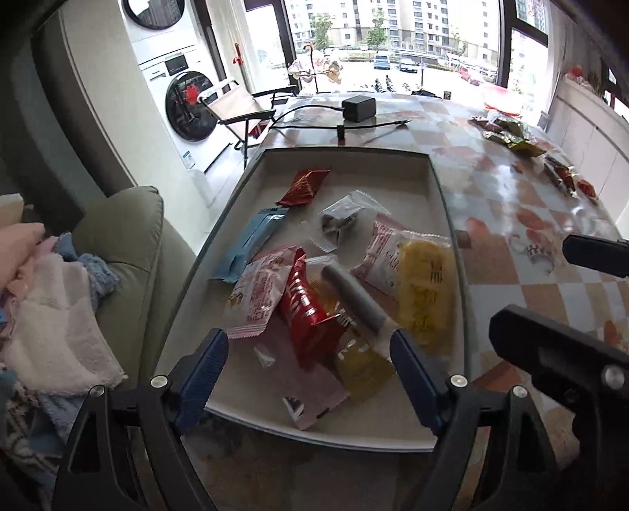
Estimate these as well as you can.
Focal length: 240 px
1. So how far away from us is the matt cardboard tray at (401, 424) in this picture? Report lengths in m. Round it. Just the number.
0.13
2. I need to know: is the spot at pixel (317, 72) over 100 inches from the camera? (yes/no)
No
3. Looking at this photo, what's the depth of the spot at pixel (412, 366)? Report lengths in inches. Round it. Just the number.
3
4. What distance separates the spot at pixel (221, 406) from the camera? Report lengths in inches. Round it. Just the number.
6
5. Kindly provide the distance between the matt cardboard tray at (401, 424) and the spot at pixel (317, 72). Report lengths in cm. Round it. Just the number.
178
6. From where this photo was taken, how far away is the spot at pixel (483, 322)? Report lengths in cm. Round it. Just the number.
16
